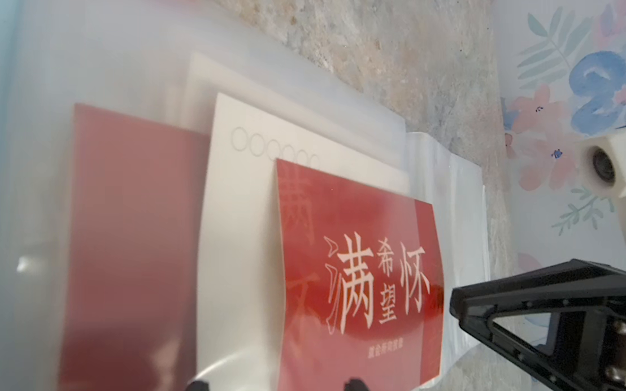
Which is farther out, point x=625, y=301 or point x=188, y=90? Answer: point x=625, y=301
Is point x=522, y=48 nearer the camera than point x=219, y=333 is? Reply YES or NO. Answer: NO
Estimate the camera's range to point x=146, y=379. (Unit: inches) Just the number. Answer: 3.9
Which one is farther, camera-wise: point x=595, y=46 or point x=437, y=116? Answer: point x=595, y=46
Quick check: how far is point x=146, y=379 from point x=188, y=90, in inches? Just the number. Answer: 3.1
